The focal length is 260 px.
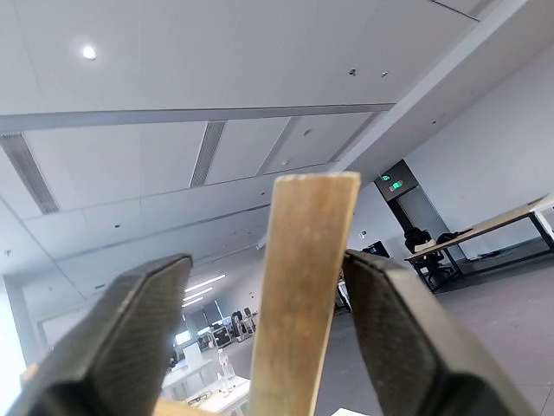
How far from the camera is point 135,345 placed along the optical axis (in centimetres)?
6.5

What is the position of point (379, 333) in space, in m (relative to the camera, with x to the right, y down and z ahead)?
(0.028, 0.028, 0.070)

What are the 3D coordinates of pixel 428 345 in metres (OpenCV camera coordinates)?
(0.031, 0.024, 0.053)

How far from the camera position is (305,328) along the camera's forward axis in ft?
0.28

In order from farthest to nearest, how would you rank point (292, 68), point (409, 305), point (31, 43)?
1. point (292, 68)
2. point (31, 43)
3. point (409, 305)

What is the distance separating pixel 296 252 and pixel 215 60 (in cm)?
170.5

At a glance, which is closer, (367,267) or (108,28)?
(367,267)

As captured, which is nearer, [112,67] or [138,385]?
[138,385]

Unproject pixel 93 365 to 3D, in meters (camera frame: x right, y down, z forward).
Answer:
(-0.035, 0.027, 0.051)

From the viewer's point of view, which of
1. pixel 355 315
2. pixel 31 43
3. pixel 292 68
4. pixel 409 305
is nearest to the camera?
pixel 409 305

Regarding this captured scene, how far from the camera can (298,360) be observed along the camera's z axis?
3.45 inches

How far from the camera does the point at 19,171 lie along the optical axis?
162.1cm

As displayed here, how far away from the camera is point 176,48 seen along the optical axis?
1327 millimetres

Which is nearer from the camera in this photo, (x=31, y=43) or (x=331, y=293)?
(x=331, y=293)

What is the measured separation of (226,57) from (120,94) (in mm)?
610

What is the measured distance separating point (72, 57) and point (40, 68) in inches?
5.91

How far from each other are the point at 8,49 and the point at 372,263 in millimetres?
1656

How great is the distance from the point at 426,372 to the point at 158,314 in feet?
0.22

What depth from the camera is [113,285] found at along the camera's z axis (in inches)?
2.76

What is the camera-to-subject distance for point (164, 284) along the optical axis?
78mm

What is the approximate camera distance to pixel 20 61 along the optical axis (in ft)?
3.60

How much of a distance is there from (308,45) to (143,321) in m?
1.93

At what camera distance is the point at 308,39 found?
1573 mm
